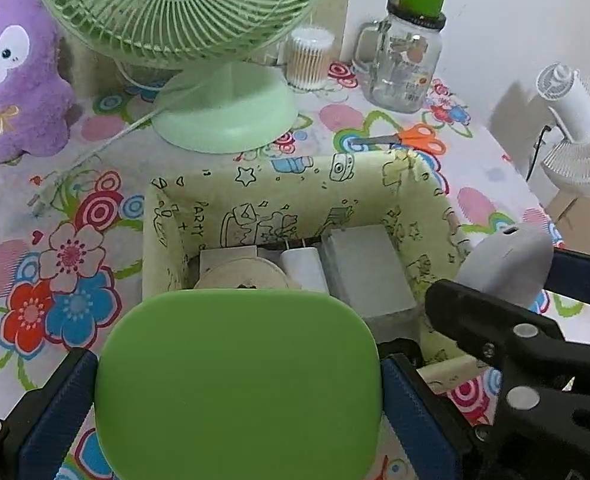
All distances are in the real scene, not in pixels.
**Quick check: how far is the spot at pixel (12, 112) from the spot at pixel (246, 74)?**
The distance is about 28 centimeters.

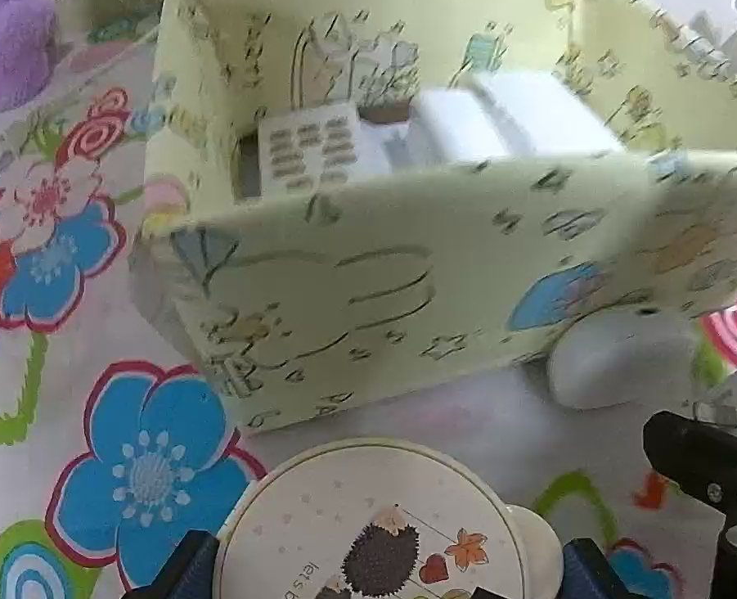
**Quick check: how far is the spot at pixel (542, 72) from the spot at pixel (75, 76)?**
The distance is about 33 centimeters.

